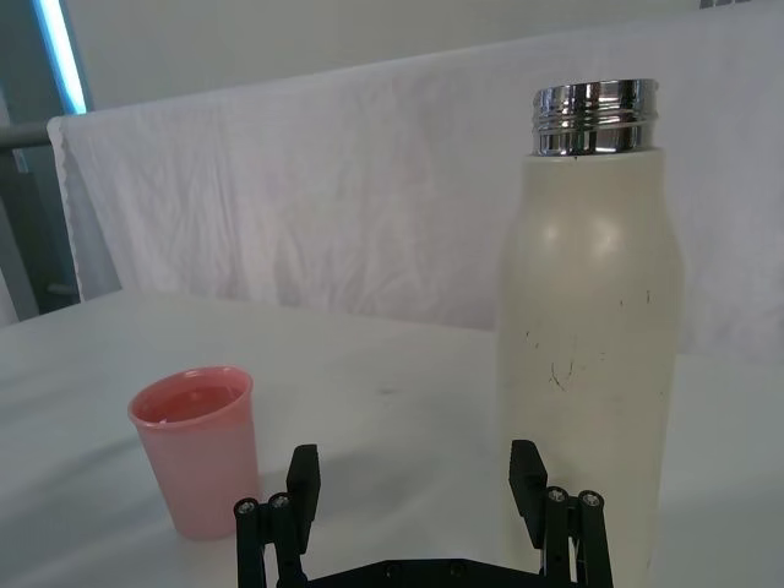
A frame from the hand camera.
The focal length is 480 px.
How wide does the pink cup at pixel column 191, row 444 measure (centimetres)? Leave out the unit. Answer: 5.7
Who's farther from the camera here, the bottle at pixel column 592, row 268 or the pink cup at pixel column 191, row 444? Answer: pink cup
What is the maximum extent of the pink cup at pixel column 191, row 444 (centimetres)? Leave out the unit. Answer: 10.0
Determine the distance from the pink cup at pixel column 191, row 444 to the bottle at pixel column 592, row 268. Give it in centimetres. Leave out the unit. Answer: 21.5
